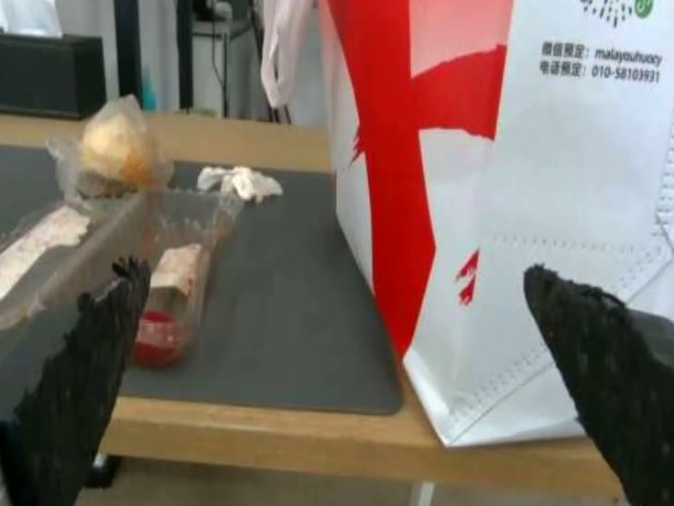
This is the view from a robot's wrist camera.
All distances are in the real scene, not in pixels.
- How far apart, point to point, are pixel column 50, row 108 and pixel column 517, row 218?
- roughly 78.5 cm
- Is it pixel column 313, row 313 or pixel column 281, row 503 that's closer to the camera?
- pixel column 313, row 313
- From this vantage point, how far off is pixel column 655, row 154?
- roughly 23.3 cm
- What depth would a depth sensor at the camera report for pixel column 160, row 481?
- roughly 112.7 cm
- Find the distance between pixel column 50, row 108 and the camera.
- roughly 73.0 cm
- Say how far pixel column 652, row 211 is from pixel column 313, row 313.
- roughly 22.3 cm
